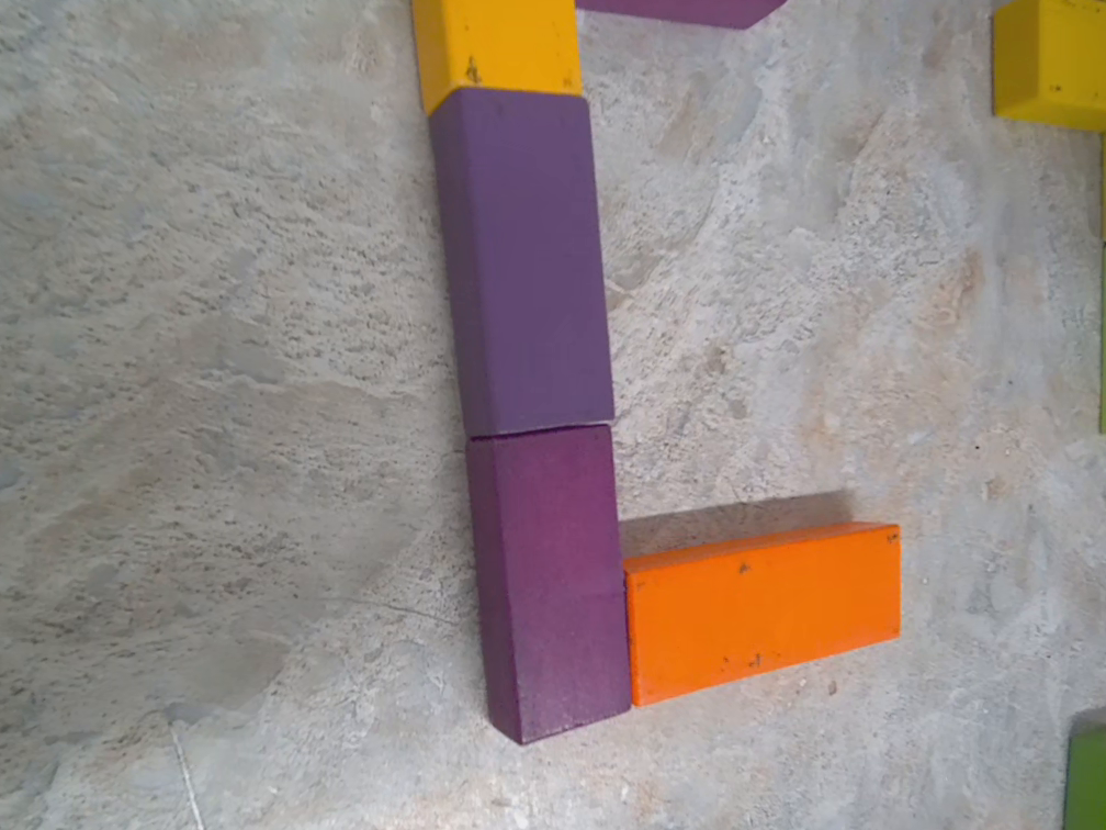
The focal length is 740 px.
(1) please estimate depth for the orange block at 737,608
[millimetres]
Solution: Maybe 168 mm.
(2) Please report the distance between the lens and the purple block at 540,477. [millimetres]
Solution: Maybe 144 mm.
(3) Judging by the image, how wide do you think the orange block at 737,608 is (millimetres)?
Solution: Looks like 30 mm.
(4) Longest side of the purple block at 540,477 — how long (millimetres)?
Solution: 56 mm or so.
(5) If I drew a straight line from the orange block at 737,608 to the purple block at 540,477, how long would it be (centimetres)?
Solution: approx 5.9 cm
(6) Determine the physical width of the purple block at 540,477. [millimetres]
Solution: It measures about 30 mm.
